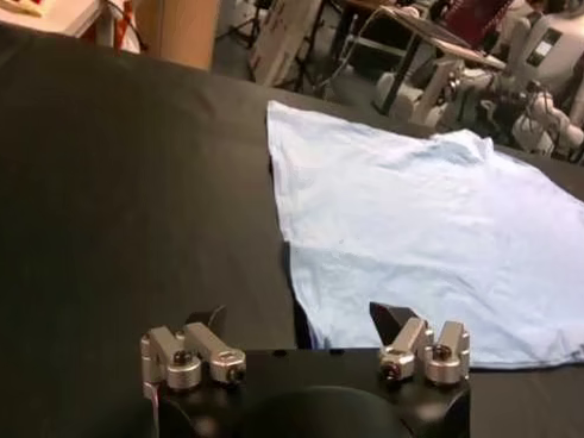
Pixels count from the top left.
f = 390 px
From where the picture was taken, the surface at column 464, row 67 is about 7 ft away.
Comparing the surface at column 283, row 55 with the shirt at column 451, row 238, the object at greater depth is the surface at column 283, row 55.
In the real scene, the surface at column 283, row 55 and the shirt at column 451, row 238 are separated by 7 ft, point to point.
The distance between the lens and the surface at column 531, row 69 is 6 ft.
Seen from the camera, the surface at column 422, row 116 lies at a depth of 6 ft.
